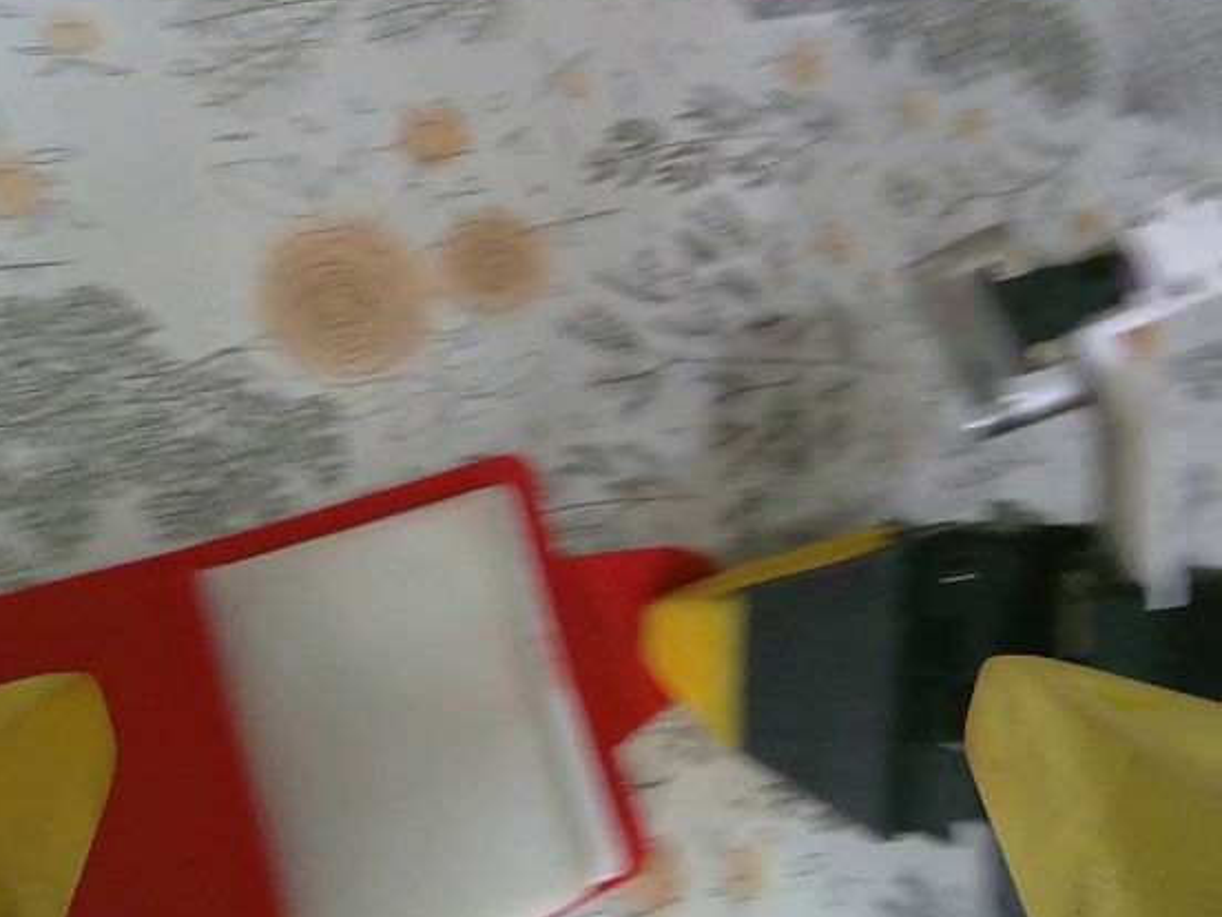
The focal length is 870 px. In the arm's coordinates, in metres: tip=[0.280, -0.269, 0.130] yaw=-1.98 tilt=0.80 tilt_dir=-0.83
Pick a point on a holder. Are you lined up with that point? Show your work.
Holder: pixel (140, 703)
Where the gripper would land, going straight down: (341, 668)
Error right in the picture ≈ -0.042 m
Error up in the picture ≈ -0.006 m
Picture right, in the arm's axes = (cos(yaw), sin(yaw)) = (cos(-1.98), sin(-1.98)) = (-0.398, -0.917)
Picture up, in the arm's axes = (-sin(yaw), cos(yaw)) = (0.917, -0.398)
Move = error right × picture right + error up × picture up = -0.042 × (-0.398, -0.917) + (-0.006) × (0.917, -0.398) = (0.011, 0.041) m
New position = tip + move = (0.280, -0.269) + (0.011, 0.041) = (0.291, -0.228) m
Distance to move = √(0.011² + 0.041²) = 0.042 m
Lined up (within 0.02 m)? 0.042 ≥ 0.02, so no
